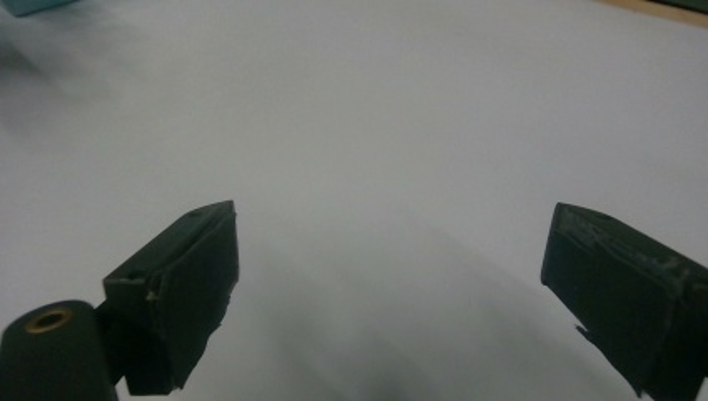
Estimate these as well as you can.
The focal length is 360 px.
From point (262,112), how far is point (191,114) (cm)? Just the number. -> 4.5
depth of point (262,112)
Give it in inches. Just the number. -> 9.0
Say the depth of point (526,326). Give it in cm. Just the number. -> 14.4
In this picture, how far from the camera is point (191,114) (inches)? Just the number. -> 9.0
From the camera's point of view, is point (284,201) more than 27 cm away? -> no
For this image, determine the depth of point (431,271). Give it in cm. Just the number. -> 15.9
